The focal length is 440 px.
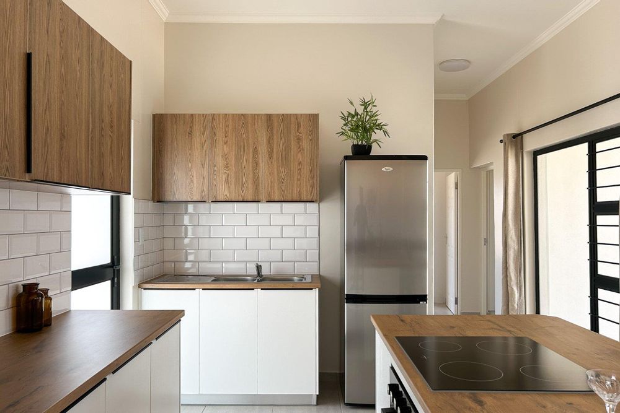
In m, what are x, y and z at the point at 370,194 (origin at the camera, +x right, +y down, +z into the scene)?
(0.45, -0.09, 3.25)

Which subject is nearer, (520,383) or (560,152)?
(520,383)

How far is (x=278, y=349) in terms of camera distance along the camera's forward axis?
10.6 ft

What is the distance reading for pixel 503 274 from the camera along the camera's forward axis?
4477 millimetres

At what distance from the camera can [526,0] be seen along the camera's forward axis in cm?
343

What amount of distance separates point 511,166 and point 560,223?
72 cm

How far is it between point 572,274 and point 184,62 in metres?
3.97

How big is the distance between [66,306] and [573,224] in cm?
404

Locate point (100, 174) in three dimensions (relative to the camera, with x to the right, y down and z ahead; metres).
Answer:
(-0.96, -0.15, 2.01)

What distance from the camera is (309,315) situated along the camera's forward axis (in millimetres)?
3221

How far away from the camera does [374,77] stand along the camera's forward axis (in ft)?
12.6

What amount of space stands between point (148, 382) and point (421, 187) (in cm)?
223

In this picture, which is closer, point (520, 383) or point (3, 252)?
point (520, 383)

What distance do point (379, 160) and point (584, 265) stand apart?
2.15 meters

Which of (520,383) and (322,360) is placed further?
(322,360)

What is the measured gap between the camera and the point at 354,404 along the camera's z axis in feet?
10.6

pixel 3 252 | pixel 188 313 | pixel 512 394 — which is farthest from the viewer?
pixel 188 313

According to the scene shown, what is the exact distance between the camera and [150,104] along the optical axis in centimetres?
353

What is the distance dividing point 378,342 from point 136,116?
7.78ft

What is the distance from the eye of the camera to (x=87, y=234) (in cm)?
275

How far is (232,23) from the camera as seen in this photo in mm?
3838

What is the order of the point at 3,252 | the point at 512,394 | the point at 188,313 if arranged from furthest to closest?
the point at 188,313 > the point at 3,252 > the point at 512,394

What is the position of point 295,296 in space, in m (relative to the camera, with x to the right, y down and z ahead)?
(-0.11, 0.66, 3.22)
